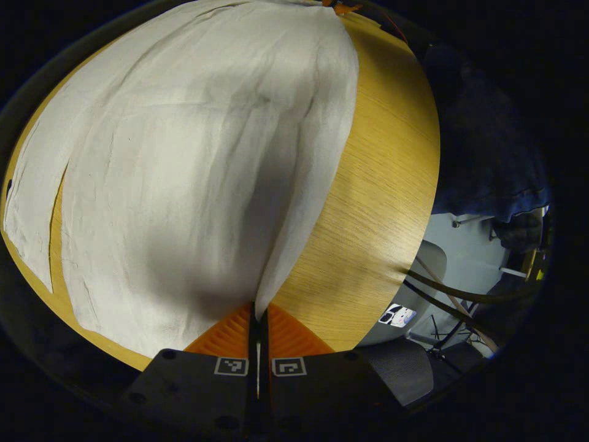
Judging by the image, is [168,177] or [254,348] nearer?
[254,348]

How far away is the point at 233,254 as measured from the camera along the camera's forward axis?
118 millimetres

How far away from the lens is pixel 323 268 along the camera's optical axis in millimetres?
131

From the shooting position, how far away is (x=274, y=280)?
0.406 feet

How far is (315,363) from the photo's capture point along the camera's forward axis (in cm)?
5.8

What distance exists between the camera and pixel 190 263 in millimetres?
113

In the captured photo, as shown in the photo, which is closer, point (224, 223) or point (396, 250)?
point (224, 223)

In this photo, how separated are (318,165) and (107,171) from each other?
0.151 metres

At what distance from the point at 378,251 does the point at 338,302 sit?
0.177 ft

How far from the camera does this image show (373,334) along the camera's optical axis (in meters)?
0.450

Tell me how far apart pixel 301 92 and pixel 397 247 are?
0.149 meters

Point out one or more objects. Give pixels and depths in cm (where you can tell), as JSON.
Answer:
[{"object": "chair", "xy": [432, 264]}, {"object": "wooden table", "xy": [383, 184], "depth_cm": 13.2}]

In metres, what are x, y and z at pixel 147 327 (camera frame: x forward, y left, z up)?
(0.111, 0.123, -0.108)

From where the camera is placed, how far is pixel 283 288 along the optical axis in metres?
0.127

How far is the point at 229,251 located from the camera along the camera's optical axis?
0.386 ft

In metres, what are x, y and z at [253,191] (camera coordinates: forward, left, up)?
(0.115, 0.025, 0.020)

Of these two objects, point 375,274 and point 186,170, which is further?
point 375,274

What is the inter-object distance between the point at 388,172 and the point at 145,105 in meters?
0.187
